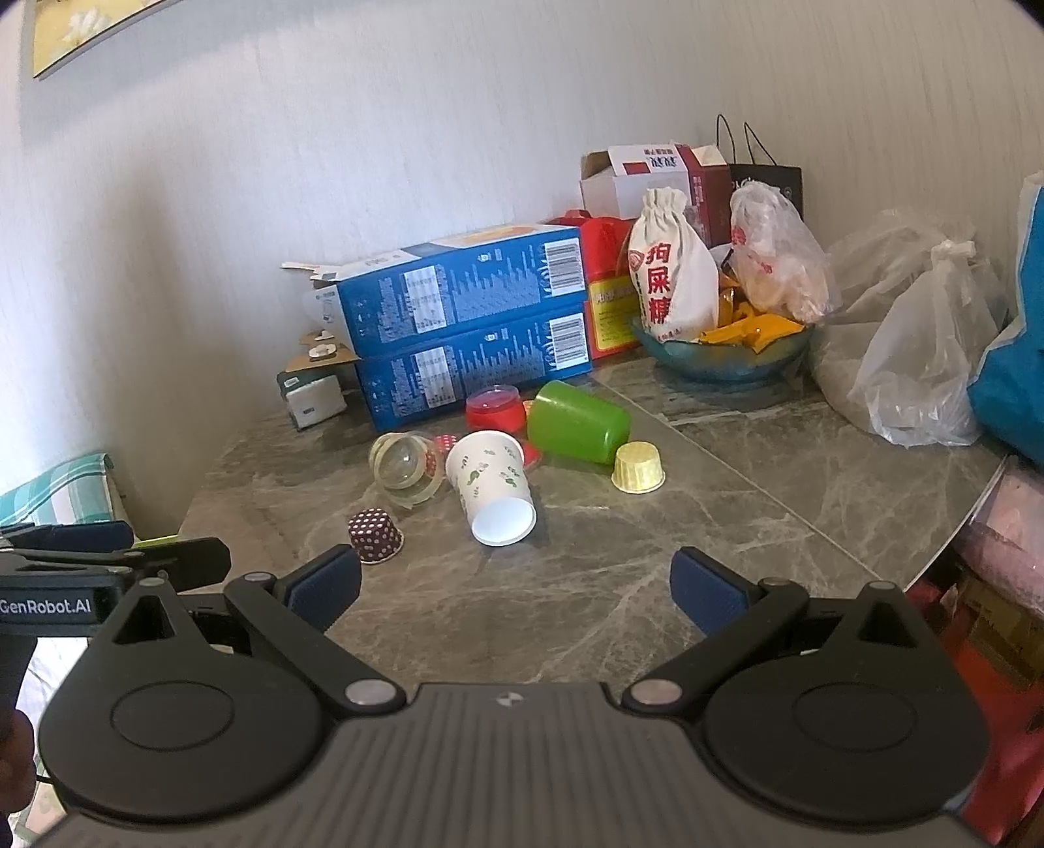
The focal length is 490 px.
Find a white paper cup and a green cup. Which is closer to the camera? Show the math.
White paper cup: pixel (483, 463), depth ≈ 38.3 cm
Green cup: pixel (571, 422), depth ≈ 43.8 cm
Compare the depths: 38.3 < 43.8
Closer: white paper cup
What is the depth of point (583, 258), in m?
0.587
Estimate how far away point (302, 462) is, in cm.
57.2
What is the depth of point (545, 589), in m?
0.331
